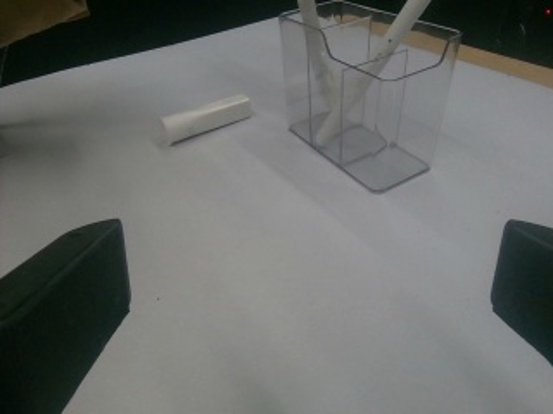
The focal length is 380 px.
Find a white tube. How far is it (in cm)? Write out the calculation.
Location: (187, 125)
Edges: (164, 132), (249, 103)
Size in the image = √((249 − 164)² + (132 − 103)²) = 90 px
Physical size ≈ 8.9 cm
Distance from the camera = focal length × physical size / size in the image = 380 × 8.9 / 90 = 37.6 cm
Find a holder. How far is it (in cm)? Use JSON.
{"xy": [387, 90], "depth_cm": 22.4}
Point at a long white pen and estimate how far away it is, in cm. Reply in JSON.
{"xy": [400, 26], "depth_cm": 25.2}
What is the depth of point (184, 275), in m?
0.231
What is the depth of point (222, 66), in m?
0.499
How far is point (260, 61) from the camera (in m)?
0.504
